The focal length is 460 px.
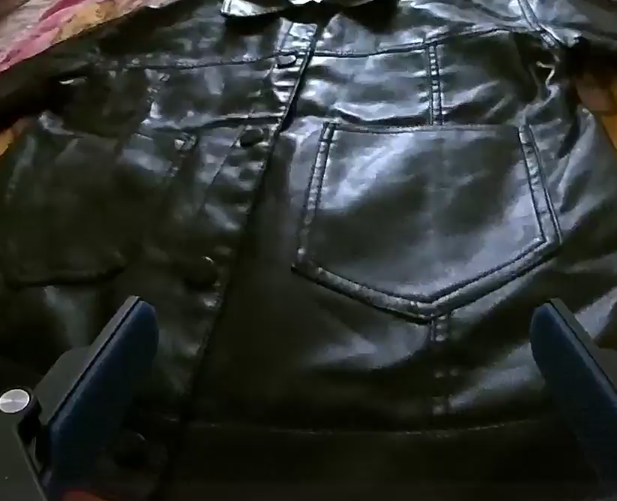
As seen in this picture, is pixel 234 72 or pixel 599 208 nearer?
pixel 599 208

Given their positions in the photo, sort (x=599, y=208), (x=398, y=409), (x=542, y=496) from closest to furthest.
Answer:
(x=542, y=496)
(x=398, y=409)
(x=599, y=208)

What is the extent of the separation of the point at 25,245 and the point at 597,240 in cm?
32.6

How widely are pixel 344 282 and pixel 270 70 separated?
9.26 inches

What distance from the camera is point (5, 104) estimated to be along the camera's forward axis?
1.317ft

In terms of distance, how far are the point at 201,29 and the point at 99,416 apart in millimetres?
452

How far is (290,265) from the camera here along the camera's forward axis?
22.4 centimetres

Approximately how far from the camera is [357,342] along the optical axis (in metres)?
0.19

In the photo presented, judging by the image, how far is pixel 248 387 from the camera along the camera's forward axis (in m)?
0.18

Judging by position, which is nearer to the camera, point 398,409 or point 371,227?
point 398,409

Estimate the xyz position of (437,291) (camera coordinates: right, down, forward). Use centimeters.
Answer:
(5.6, 1.9, 19.6)

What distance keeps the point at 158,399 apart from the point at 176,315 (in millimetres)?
45

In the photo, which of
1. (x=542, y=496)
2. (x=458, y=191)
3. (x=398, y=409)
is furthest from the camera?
(x=458, y=191)

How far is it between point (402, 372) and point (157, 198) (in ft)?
0.60

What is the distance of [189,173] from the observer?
287mm

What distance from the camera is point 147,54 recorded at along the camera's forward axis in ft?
1.40

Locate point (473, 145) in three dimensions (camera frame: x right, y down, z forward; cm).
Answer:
(10.0, -6.2, 26.3)

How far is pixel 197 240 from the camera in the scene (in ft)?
0.81

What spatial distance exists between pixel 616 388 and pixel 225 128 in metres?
0.30

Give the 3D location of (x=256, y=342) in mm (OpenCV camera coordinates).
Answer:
(-23, 41, 198)

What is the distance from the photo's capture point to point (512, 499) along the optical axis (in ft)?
0.43

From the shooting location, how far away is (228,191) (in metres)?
0.27

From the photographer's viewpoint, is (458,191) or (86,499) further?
(458,191)
